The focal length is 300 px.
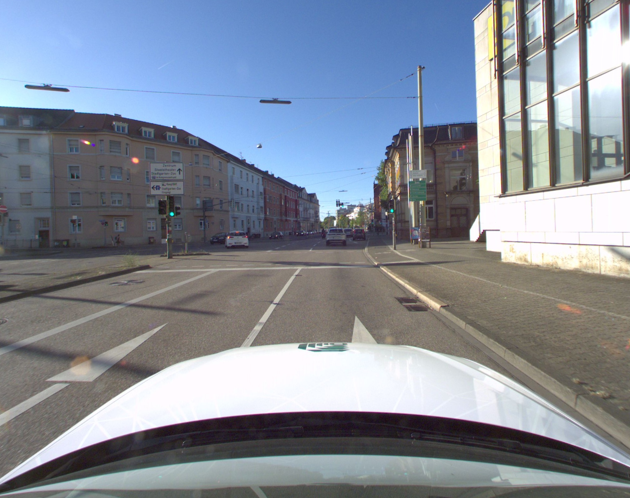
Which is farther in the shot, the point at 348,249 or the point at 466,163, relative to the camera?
the point at 466,163

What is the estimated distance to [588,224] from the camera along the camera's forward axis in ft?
25.7

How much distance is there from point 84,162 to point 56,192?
16.0 feet

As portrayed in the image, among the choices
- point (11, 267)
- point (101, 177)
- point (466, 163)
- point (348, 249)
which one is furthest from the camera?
point (101, 177)

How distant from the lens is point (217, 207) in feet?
170

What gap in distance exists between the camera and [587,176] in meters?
7.76

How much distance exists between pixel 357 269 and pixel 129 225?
41.0 metres

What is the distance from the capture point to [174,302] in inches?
254

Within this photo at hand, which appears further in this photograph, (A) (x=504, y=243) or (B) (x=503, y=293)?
(A) (x=504, y=243)

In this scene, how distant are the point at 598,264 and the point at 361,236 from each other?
3075cm

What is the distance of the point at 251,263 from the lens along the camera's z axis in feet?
43.0

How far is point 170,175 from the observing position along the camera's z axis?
51.9 feet

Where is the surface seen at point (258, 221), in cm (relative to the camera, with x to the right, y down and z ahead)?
(-1322, -639, 7020)

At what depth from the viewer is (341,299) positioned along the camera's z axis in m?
6.65

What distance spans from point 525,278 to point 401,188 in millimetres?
26456

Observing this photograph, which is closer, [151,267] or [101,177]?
[151,267]

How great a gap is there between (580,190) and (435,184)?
25.4 metres

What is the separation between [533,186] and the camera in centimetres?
939

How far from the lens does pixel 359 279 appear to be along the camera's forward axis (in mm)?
9082

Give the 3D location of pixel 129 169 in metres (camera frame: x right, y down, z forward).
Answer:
(-25.41, -10.84, 41.07)

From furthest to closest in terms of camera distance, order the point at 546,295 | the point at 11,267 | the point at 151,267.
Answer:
the point at 11,267
the point at 151,267
the point at 546,295

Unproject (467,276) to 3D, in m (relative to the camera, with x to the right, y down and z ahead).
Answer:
(4.21, 0.73, 8.36)

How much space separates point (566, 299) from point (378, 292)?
3503 mm
